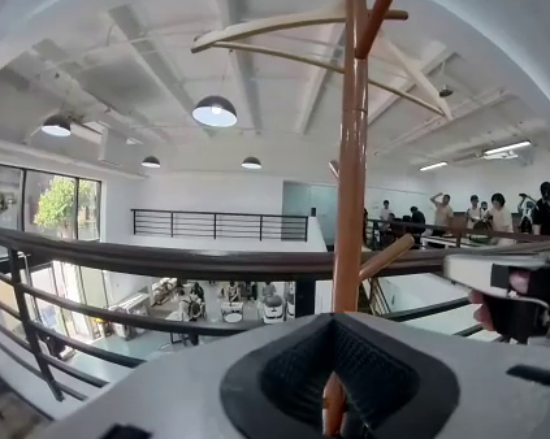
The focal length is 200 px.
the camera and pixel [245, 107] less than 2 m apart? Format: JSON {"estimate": false}
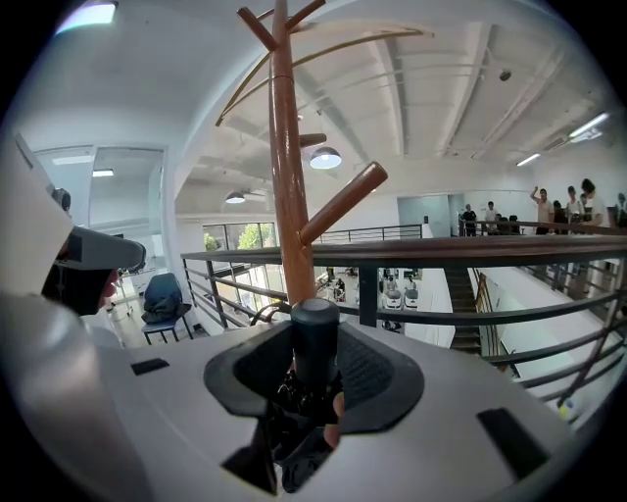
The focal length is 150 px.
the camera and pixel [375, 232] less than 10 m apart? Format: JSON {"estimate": true}
